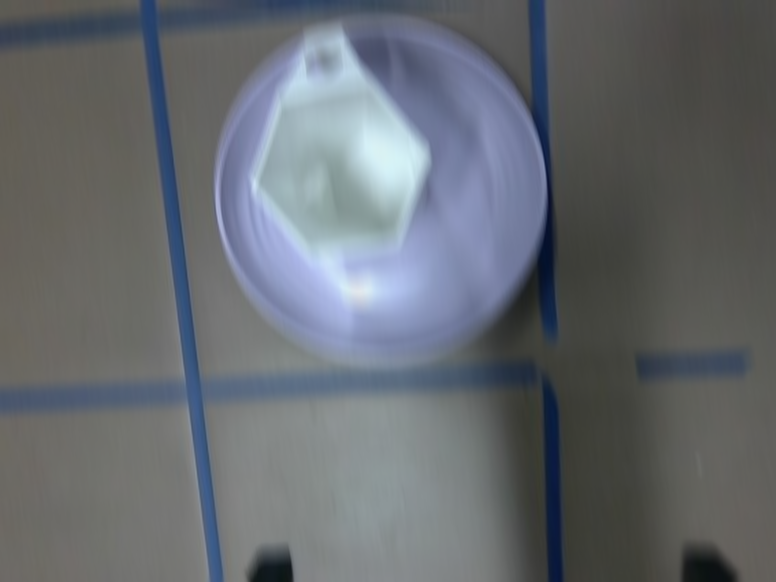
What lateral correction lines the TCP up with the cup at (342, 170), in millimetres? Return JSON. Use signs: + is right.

{"right_mm": -76}

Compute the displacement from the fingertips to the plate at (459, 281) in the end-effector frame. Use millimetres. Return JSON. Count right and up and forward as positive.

{"right_mm": -1, "up_mm": 63, "forward_mm": 257}

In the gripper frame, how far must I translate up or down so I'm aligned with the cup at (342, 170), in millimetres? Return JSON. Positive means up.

{"up_mm": 134}

